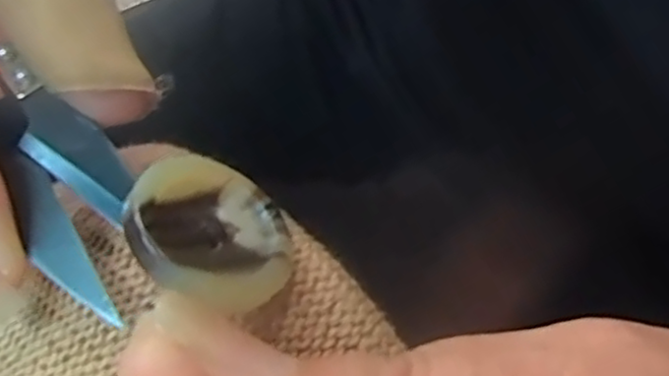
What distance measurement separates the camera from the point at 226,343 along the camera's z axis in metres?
0.086

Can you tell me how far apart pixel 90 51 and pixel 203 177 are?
1.00 inches

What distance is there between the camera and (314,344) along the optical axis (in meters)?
0.108

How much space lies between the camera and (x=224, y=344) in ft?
0.281

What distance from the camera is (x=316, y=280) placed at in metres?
0.111

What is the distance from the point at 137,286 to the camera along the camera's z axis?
106 mm

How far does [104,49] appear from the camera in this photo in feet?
0.345

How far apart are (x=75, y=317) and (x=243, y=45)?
0.999 feet

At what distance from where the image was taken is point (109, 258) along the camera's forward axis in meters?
0.109

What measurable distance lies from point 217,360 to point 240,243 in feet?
0.087

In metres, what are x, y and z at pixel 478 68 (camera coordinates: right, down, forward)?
(0.059, -0.049, 0.282)

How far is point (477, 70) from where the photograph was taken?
11.15 inches

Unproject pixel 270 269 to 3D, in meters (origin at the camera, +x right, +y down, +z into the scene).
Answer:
(-0.010, 0.012, 0.105)

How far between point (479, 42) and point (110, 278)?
7.82 inches

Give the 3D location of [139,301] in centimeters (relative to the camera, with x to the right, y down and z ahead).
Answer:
(-3.0, 1.7, 10.5)

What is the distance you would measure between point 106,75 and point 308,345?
0.169 feet

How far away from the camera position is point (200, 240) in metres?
0.101

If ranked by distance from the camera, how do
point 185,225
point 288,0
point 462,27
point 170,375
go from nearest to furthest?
point 170,375 < point 185,225 < point 462,27 < point 288,0

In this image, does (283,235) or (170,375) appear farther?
(283,235)

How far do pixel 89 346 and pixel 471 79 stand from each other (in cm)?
22.2

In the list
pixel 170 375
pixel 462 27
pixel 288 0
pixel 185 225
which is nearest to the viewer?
pixel 170 375

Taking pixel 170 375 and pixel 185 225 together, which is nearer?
pixel 170 375

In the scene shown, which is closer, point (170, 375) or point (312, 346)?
point (170, 375)
